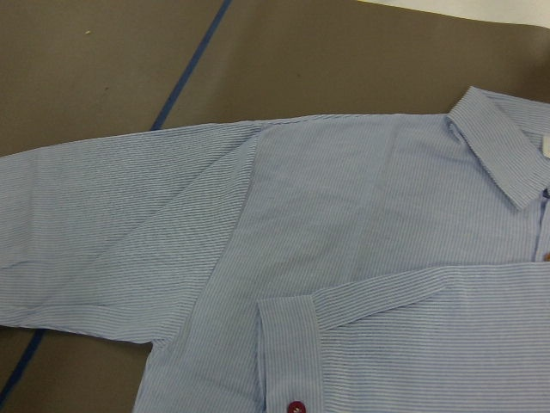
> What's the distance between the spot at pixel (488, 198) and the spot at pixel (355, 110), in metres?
I'd say 0.144 metres.
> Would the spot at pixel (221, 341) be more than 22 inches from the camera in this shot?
no
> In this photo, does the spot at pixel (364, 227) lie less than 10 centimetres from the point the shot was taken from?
no
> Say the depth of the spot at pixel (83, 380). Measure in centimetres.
It's about 32.1 centimetres away.
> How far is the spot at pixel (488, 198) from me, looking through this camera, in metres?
Roughly 0.338 metres from the viewpoint.
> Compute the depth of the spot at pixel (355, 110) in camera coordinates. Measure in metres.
About 0.389 metres.
